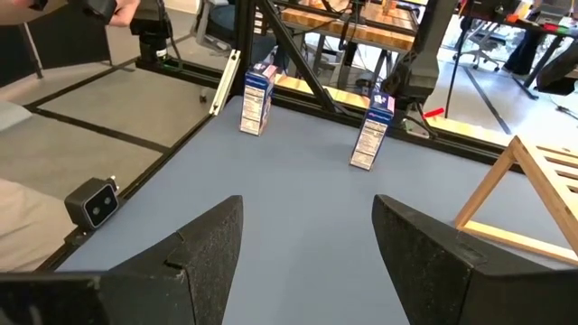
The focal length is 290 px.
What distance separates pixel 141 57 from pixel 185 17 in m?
3.10

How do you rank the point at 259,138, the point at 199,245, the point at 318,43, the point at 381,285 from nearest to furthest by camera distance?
1. the point at 199,245
2. the point at 381,285
3. the point at 259,138
4. the point at 318,43

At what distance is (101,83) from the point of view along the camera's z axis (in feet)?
6.84

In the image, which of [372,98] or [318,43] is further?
[318,43]

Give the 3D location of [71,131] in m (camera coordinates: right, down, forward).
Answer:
(-1.203, -0.160, 1.621)

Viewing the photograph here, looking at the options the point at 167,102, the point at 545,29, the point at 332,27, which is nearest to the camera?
the point at 332,27

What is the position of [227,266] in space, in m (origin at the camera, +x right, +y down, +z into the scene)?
(-0.018, 0.031, 0.086)

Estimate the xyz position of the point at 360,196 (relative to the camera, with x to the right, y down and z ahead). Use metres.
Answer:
(0.121, 0.059, 0.479)

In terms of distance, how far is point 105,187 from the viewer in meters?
0.35

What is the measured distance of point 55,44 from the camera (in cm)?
194.9

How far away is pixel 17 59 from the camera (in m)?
1.81

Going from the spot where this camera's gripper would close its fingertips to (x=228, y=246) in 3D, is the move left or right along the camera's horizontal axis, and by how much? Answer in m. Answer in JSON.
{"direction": "left", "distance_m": 0.028}

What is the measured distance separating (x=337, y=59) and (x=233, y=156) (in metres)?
2.39

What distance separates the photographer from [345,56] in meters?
2.41

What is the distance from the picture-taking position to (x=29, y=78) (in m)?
1.97

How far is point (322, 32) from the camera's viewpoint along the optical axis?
1.39 meters

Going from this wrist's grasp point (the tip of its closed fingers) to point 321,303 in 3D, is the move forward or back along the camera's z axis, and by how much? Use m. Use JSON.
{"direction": "forward", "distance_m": 0.218}

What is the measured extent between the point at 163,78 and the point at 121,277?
2.53 m

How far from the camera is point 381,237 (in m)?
0.10

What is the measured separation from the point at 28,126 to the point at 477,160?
208.4 cm

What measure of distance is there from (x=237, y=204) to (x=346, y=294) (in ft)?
0.97

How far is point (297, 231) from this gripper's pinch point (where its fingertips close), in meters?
0.30

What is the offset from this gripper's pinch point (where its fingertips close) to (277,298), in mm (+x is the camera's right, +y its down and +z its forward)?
(-21, 135, 215)

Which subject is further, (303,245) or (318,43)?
(318,43)

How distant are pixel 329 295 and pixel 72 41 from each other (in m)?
2.49

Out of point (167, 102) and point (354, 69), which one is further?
point (354, 69)

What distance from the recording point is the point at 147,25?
2.049ft
